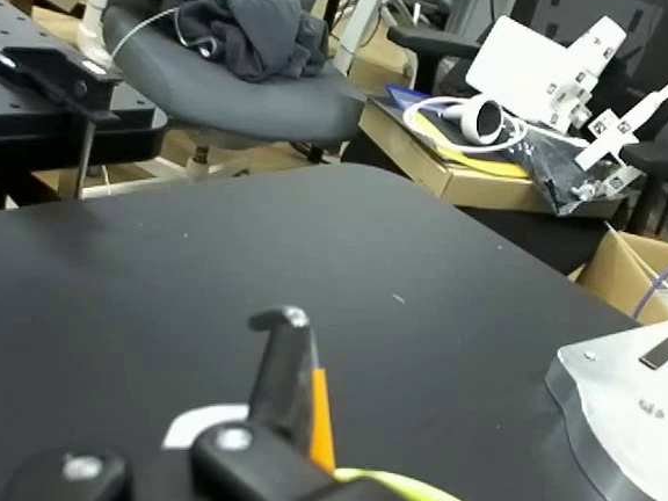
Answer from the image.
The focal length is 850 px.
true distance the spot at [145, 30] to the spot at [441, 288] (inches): 50.9
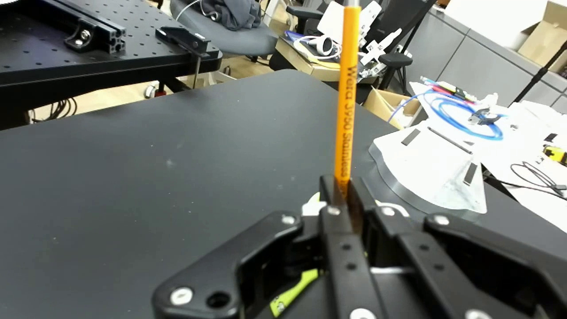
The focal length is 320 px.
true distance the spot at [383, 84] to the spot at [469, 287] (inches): 67.9
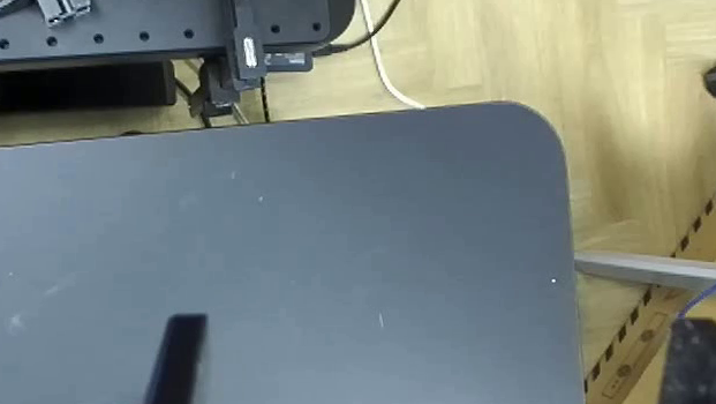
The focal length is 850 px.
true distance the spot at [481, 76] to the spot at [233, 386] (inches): 40.9
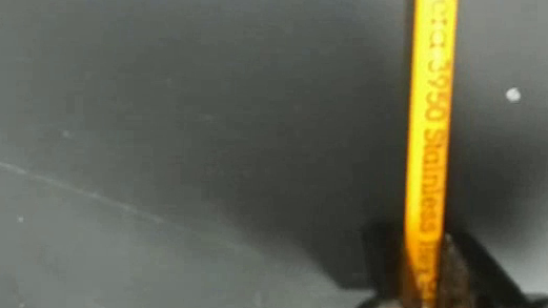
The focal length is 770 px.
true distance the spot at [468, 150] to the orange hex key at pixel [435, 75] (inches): 0.8
